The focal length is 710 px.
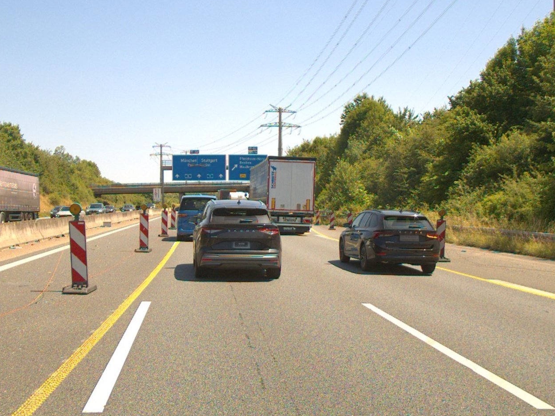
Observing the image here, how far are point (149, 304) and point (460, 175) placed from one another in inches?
1458

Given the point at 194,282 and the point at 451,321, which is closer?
the point at 451,321

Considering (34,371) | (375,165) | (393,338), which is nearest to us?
(34,371)

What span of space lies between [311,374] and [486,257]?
1811 cm

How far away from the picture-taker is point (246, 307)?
35.4 feet

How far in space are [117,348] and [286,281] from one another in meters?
7.46

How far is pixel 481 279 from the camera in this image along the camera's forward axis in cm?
1605

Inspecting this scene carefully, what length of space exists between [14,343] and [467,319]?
6010 millimetres

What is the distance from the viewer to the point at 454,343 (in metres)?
8.25

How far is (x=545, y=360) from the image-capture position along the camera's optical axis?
7.48m

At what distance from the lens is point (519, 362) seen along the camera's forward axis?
7353 millimetres

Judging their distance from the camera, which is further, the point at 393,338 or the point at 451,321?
the point at 451,321

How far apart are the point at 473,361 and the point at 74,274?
24.2 ft

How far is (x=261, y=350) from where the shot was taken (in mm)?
7531

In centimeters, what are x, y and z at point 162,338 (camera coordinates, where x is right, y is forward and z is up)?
(-133, 818, -144)

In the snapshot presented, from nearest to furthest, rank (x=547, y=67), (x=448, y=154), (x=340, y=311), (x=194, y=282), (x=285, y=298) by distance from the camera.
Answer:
(x=340, y=311), (x=285, y=298), (x=194, y=282), (x=547, y=67), (x=448, y=154)

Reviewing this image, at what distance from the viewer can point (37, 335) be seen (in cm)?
820

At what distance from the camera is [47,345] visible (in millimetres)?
7645

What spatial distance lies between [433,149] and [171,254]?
36.2 metres

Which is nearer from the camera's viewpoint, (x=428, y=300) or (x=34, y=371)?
(x=34, y=371)

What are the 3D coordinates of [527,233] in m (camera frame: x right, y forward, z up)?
(9.27, 27.06, -0.89)

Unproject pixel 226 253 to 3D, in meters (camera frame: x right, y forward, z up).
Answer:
(-1.00, 13.92, -0.85)

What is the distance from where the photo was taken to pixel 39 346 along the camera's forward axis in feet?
24.9
